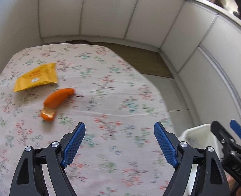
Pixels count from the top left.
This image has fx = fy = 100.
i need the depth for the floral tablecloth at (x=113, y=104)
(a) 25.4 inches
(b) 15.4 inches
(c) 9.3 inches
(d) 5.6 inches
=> c
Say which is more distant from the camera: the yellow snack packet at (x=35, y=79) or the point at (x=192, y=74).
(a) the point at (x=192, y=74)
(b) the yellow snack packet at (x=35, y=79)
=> a
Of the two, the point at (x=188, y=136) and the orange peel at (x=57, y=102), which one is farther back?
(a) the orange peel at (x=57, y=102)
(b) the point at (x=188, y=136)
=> b
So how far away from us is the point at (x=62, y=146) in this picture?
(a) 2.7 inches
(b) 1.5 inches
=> a
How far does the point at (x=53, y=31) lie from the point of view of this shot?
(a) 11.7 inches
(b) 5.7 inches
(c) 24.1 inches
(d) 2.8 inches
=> c
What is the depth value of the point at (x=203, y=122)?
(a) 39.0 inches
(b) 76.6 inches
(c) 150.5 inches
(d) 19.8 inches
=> d
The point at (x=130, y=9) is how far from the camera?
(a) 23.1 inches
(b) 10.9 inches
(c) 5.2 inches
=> a
